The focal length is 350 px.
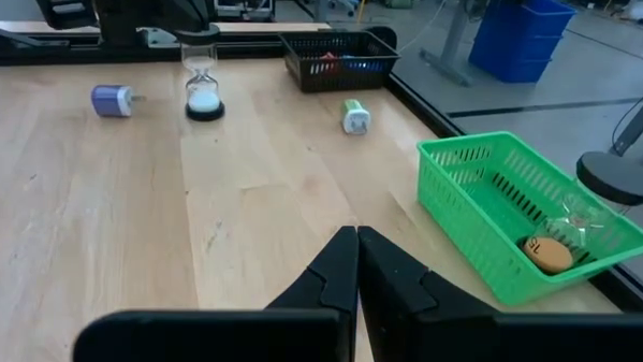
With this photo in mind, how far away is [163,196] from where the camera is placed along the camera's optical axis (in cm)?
30.5

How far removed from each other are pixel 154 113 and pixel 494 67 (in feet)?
10.282

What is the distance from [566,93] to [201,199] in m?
3.382

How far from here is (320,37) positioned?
55.1cm

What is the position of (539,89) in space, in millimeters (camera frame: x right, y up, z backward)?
(1796, 753, -2839)

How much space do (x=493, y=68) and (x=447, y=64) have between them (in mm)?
426

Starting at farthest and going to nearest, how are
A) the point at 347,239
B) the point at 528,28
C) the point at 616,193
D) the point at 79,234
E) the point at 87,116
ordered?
the point at 528,28 → the point at 87,116 → the point at 79,234 → the point at 616,193 → the point at 347,239

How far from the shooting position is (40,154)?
0.328m

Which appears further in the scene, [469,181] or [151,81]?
[151,81]

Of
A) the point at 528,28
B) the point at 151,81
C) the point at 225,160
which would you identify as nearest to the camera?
the point at 225,160

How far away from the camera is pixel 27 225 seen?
26.5 centimetres

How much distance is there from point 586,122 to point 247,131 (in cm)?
286.5

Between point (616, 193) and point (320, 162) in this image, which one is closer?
point (616, 193)

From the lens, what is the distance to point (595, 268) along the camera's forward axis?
0.220 metres

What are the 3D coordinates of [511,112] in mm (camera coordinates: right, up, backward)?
(1344, 487, -2444)

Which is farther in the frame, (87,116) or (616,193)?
(87,116)

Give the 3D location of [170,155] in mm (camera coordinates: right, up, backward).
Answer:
(-153, 26, -349)

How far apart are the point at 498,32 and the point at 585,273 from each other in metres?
3.138

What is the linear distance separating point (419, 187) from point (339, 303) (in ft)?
0.918

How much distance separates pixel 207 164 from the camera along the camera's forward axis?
34.5 centimetres

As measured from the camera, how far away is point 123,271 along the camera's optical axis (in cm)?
24.4

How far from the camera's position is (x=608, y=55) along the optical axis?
379.4 cm

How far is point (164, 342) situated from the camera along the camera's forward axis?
0.035 metres
